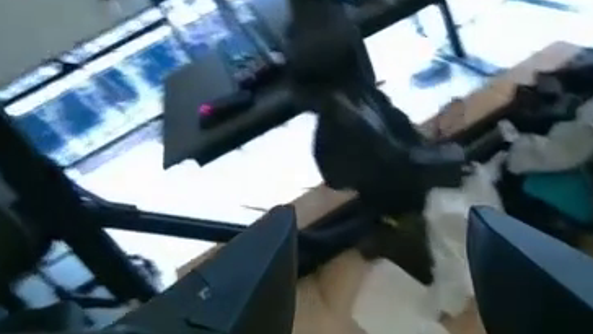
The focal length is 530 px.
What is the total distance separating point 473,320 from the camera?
53.9 cm

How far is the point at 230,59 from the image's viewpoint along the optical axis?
4.522 ft

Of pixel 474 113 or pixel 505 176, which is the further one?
pixel 474 113

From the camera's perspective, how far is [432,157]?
1.665 ft

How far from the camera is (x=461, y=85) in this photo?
8.249 ft

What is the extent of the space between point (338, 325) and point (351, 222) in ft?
0.505

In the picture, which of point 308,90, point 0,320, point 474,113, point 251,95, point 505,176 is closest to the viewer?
point 308,90

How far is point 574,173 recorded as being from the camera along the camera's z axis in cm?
53.9

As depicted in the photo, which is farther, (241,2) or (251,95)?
(241,2)

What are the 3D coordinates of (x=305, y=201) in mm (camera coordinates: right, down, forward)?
(17, 53, 847)

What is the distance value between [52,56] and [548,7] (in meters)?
2.749

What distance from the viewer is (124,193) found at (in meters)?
3.171

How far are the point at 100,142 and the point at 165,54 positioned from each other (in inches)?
27.55

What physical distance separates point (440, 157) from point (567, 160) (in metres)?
0.156

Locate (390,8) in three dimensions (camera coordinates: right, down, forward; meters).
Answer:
(0.186, -0.312, 1.012)

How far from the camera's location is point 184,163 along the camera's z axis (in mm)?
1060

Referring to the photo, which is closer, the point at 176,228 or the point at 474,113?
the point at 176,228

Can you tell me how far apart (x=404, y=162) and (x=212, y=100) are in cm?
77.6

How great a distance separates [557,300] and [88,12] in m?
3.137

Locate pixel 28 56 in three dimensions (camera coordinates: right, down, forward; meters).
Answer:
(-1.400, -0.587, 2.864)

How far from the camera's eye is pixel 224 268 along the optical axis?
0.250 ft

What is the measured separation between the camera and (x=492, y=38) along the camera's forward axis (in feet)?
9.257

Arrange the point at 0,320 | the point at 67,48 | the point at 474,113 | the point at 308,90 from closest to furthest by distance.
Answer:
the point at 308,90 → the point at 474,113 → the point at 0,320 → the point at 67,48
